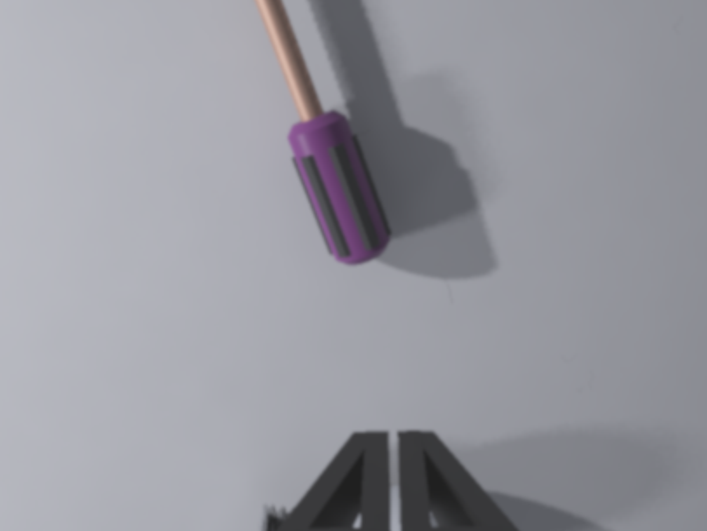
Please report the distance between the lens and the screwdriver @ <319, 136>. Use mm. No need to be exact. 195
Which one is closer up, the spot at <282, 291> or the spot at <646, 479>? spot at <282, 291>
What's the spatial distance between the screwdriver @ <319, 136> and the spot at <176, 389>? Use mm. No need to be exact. 116
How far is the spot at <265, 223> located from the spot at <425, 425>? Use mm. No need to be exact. 105
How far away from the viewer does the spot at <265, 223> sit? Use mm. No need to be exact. 224
